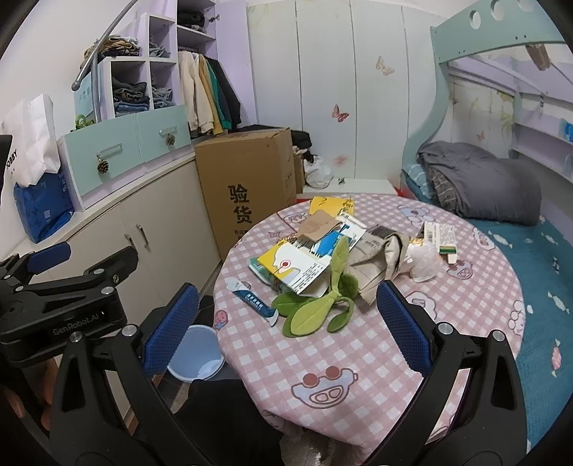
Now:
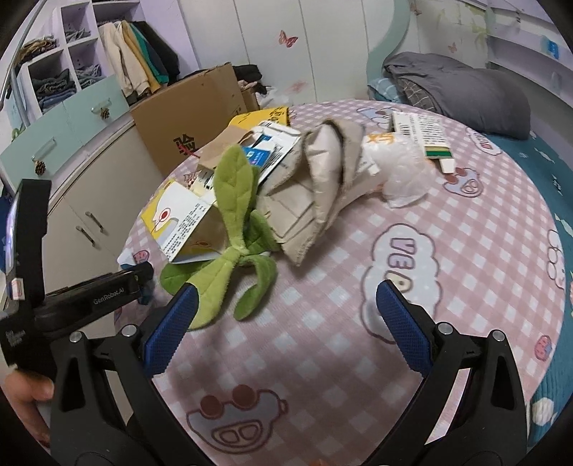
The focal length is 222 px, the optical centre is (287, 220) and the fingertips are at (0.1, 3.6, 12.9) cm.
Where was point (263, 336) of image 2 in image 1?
[345, 341]
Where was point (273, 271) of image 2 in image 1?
[353, 307]
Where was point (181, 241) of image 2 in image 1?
[306, 283]
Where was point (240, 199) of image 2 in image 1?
[341, 266]
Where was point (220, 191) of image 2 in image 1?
[334, 260]
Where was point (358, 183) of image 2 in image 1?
[401, 267]
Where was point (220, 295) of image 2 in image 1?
[324, 317]
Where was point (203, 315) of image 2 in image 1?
[310, 328]
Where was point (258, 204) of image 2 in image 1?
[345, 269]
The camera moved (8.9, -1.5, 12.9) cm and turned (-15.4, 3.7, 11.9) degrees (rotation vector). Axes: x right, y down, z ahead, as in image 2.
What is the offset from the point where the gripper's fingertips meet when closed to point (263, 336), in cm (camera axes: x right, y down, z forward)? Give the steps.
Same point in image 1: (345, 341)
Lens distortion: too large to triangulate
Depth by eye ≈ 13.2 cm
Right of the camera ≈ -1.6 cm
Down from the camera ≈ 7.7 cm
From the fingertips = (right, down, depth) − fingertips = (-1.6, 7.7, 13.2) − (0.1, 3.6, 12.9) = (-1.7, 4.1, 0.3) cm
Would the fingertips close on that exact spot? no
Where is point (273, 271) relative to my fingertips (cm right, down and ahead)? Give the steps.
Same point in image 1: (353, 307)
Lens distortion: too large to triangulate
Depth by eye ≈ 15.2 cm
Right of the camera = (x − centre x) × depth / focal length = (273 − 287) × 15.2 / 222 = -1.0 cm
Down from the camera = (y − centre y) × depth / focal length = (271 − 220) × 15.2 / 222 = 3.5 cm
From the fingertips = (right, down, depth) − fingertips = (-1.0, 3.5, 15.2) − (0.1, 3.6, 12.9) = (-1.1, -0.1, 2.3) cm
Would the fingertips close on that exact spot? no
